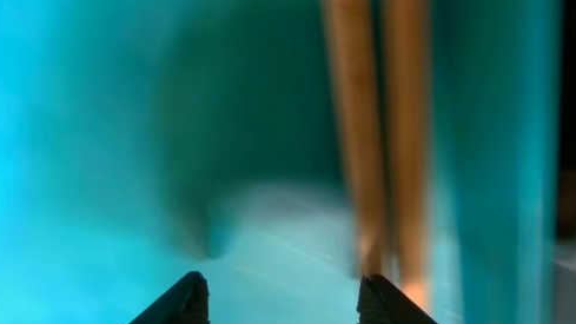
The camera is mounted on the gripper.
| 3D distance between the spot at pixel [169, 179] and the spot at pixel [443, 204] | 0.071 m |
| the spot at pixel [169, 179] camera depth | 0.101 m |
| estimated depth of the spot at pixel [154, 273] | 0.114 m |
